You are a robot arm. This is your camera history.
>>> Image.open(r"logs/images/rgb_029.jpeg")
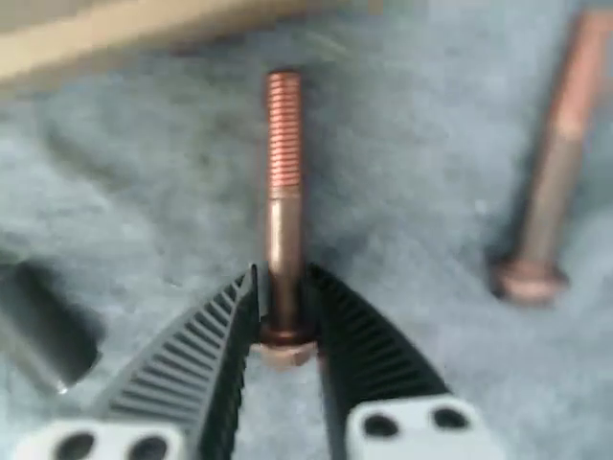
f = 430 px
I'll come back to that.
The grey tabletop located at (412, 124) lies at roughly 117 mm from the camera.
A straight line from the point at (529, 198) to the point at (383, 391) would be 73 mm long.
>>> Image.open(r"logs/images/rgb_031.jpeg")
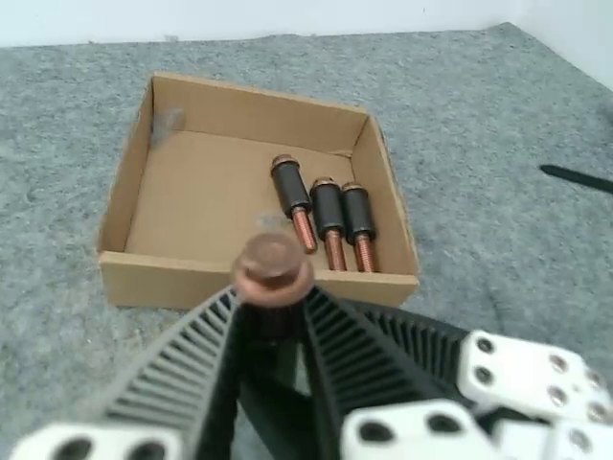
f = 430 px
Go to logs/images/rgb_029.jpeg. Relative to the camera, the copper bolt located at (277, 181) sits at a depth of 114 mm.
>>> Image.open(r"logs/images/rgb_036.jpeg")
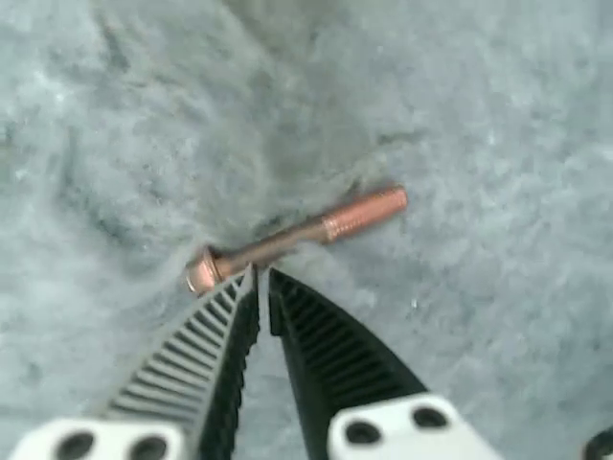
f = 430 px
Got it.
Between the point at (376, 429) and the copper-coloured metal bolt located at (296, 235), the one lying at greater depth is the copper-coloured metal bolt located at (296, 235).
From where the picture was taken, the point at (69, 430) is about 72 mm away.
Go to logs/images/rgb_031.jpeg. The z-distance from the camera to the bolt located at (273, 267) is 109 mm.
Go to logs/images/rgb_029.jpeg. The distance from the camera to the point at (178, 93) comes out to 112 mm.
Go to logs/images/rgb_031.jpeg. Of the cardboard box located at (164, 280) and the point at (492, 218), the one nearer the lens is the cardboard box located at (164, 280).
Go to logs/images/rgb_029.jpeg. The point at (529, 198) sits 123 mm from the camera.
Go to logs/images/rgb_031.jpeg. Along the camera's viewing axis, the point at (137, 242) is 259 mm out.
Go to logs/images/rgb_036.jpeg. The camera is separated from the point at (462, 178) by 148 mm.
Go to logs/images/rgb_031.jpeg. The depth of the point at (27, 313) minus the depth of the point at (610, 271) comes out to -122 mm.
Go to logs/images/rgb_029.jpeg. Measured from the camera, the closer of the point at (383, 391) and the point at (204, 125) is the point at (383, 391).
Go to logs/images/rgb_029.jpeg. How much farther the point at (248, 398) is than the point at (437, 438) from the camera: 73 mm.
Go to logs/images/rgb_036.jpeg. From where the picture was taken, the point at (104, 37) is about 140 mm away.
